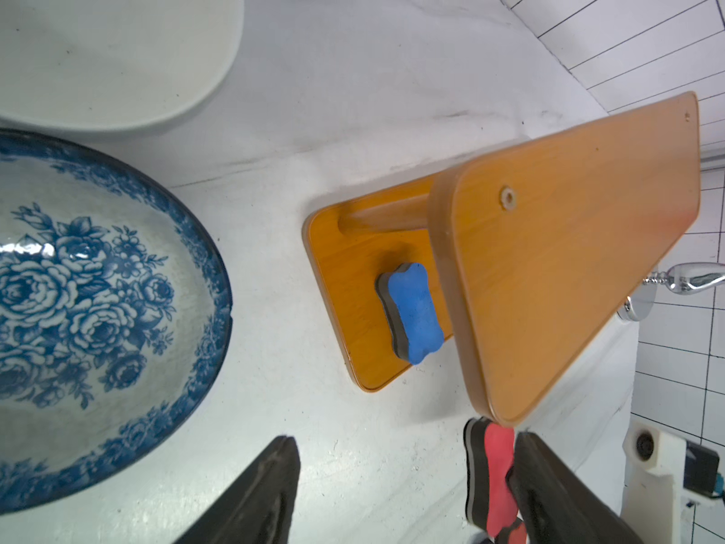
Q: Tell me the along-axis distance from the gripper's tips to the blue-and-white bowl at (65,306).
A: 6 centimetres
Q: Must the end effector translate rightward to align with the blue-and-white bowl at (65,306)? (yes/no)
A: no
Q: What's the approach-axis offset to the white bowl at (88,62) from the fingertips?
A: 11 centimetres
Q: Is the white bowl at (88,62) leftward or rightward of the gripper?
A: left
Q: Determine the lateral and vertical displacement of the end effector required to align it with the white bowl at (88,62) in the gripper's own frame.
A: left 15 centimetres / up 11 centimetres
